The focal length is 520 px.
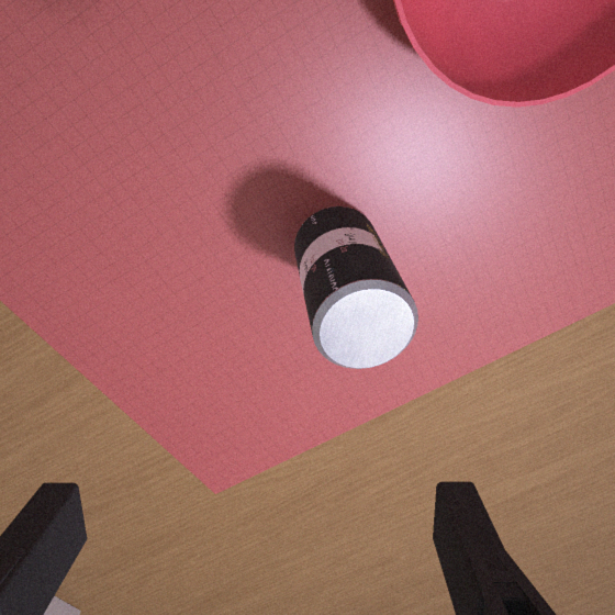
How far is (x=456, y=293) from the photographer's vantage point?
1.498ft

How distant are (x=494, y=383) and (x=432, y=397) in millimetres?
177

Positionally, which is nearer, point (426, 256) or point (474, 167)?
point (474, 167)

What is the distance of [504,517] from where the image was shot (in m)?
1.787

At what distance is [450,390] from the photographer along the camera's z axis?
142.9 centimetres

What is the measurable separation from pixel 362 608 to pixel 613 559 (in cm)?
99.6

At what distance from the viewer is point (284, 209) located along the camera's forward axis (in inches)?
15.57

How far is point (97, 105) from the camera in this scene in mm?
342

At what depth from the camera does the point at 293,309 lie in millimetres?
445

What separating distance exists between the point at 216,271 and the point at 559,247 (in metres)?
0.290

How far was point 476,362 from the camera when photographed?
503mm

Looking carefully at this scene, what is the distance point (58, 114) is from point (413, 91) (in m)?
0.239

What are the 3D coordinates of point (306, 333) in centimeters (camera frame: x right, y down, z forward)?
(0.0, 2.3, 46.1)

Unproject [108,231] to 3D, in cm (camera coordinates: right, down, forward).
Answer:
(-14.9, -5.7, 38.9)

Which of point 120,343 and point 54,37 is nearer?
point 54,37

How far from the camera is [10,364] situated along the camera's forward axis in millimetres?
1215

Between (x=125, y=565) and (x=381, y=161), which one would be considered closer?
(x=381, y=161)
